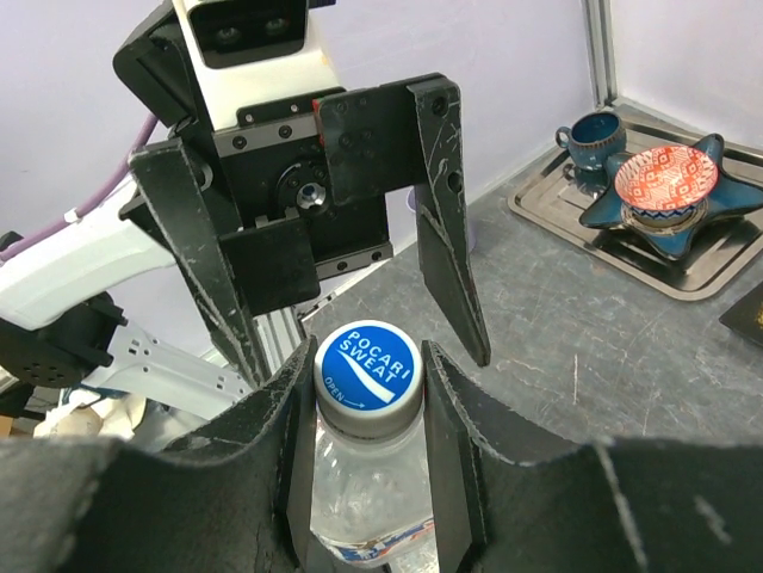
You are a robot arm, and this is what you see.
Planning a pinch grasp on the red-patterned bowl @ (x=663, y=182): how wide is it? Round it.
12 centimeters
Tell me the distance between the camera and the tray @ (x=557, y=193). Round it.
77 centimeters
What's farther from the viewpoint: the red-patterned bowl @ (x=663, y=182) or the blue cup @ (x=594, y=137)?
the blue cup
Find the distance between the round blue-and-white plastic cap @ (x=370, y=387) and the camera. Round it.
12 centimeters
